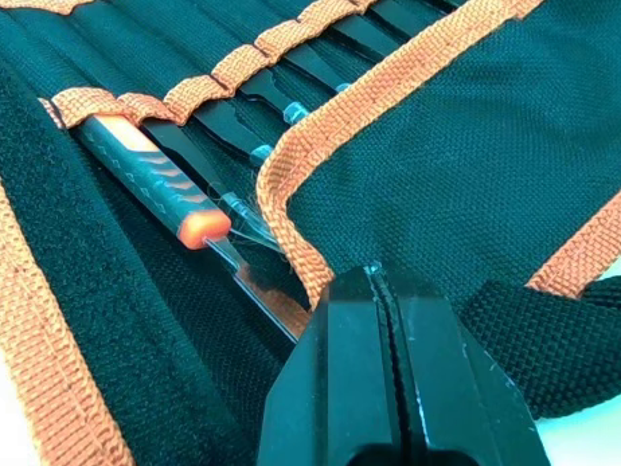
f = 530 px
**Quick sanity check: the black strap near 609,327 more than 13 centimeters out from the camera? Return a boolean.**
False

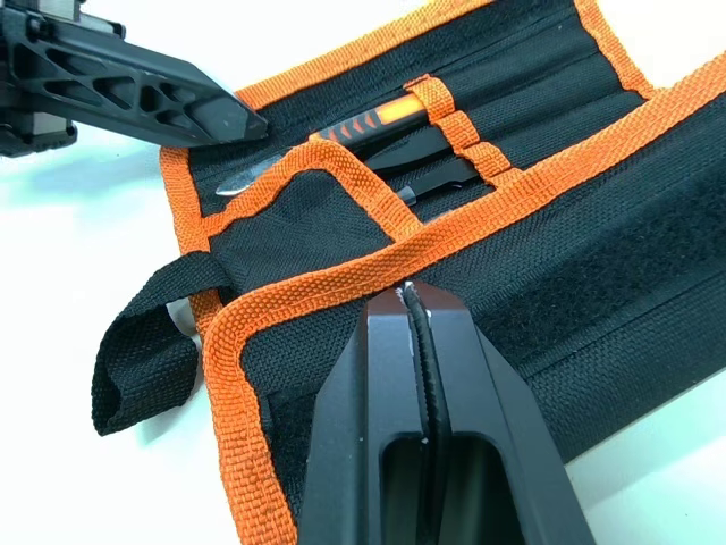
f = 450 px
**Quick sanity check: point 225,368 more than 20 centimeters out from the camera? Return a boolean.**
False

